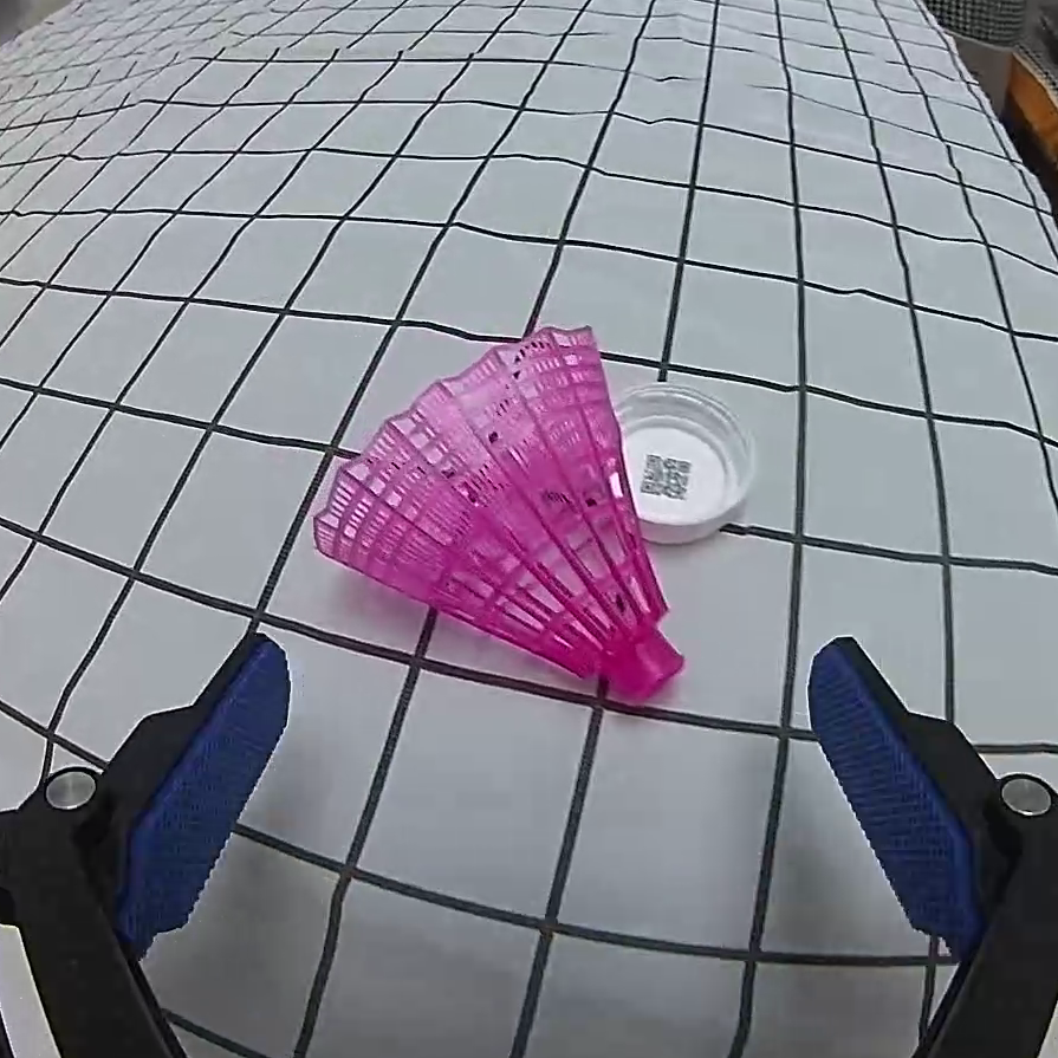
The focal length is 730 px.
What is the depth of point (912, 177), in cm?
26.1
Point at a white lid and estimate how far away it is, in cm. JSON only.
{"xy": [683, 448], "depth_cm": 17.8}
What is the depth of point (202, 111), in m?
0.306
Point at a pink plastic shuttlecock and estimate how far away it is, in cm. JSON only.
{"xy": [487, 501], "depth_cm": 12.7}
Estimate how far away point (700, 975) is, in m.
0.105
